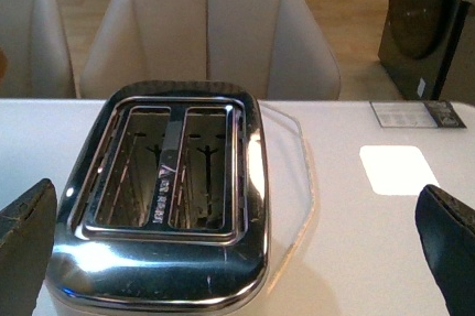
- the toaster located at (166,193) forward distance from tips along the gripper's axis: 17.3 cm.
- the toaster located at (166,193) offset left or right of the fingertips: Left by 3.3 cm.
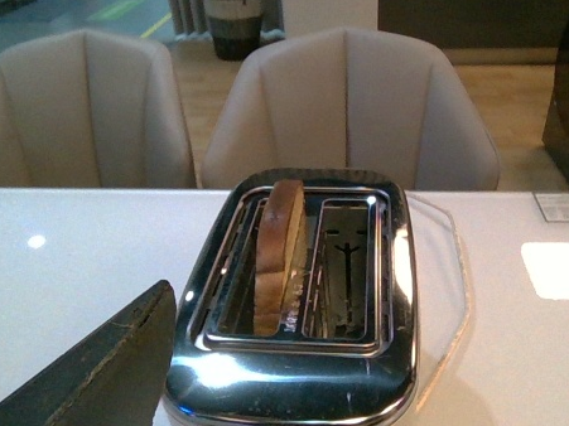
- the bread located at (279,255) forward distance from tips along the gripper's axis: 18.0 cm.
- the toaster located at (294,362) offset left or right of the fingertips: Left by 3.4 cm.
